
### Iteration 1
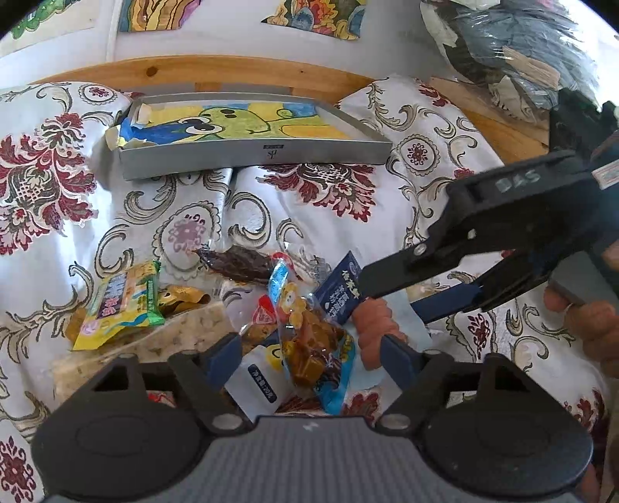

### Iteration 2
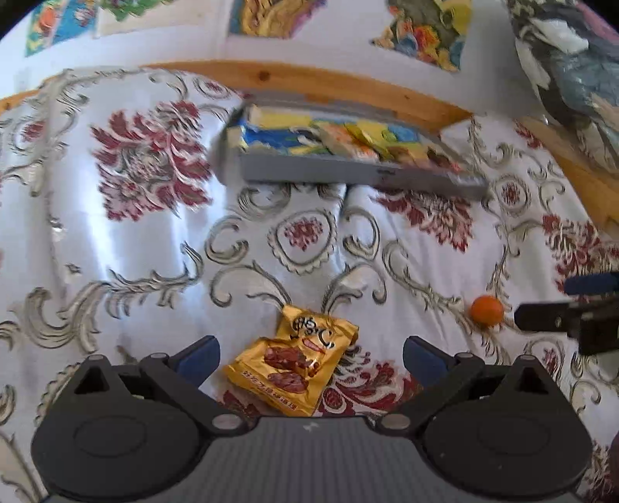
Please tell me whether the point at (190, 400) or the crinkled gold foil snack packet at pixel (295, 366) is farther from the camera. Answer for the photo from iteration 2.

the crinkled gold foil snack packet at pixel (295, 366)

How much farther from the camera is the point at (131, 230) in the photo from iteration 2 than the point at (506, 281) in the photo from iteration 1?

2.1 inches

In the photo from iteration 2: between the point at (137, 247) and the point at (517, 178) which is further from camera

the point at (517, 178)

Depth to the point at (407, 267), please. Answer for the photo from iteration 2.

10.8 inches

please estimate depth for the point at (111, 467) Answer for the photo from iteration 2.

1.4 inches

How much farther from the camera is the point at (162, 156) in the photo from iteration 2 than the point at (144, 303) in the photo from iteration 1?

4.9 inches

